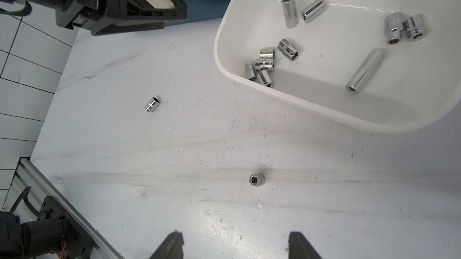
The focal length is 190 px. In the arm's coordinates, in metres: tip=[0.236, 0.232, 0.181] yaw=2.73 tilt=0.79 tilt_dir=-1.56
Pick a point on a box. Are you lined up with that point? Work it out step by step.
Box: at (442, 66)
Going straight down, the gripper lands at: (287, 207)
Gap right in the image ≈ 0.171 m
Gap up in the image ≈ 0.141 m
Image right, in the arm's axes = (cos(yaw), sin(yaw)) = (cos(2.73), sin(2.73)) = (-0.916, 0.400)
Image up, in the arm's axes = (-sin(yaw), cos(yaw)) = (-0.400, -0.916)
Move = gap right × image right + gap up × image up = 0.171 × (-0.916, 0.400) + 0.141 × (-0.400, -0.916) = (-0.213, -0.061) m
Target = tip + move = (0.236, 0.232) + (-0.213, -0.061) = (0.023, 0.171) m
Length of the move = √((-0.213)² + (-0.061)²) = 0.222 m
Lined up (within 0.02 m)? 0.222 ≥ 0.02, so no
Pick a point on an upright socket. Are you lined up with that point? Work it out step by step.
Upright socket: at (256, 179)
Going straight down, the gripper lands at: (287, 207)
Gap right in the image ≈ -0.035 m
Gap up in the image ≈ 0.032 m
Image right, in the arm's axes = (cos(yaw), sin(yaw)) = (cos(2.73), sin(2.73)) = (-0.916, 0.400)
Image up, in the arm's axes = (-sin(yaw), cos(yaw)) = (-0.400, -0.916)
Move = gap right × image right + gap up × image up = -0.035 × (-0.916, 0.400) + 0.032 × (-0.400, -0.916) = (0.019, -0.043) m
Target = tip + move = (0.236, 0.232) + (0.019, -0.043) = (0.255, 0.189) m
Length of the move = √(0.019² + (-0.043)²) = 0.047 m
Lined up (within 0.02 m)? 0.047 ≥ 0.02, so no
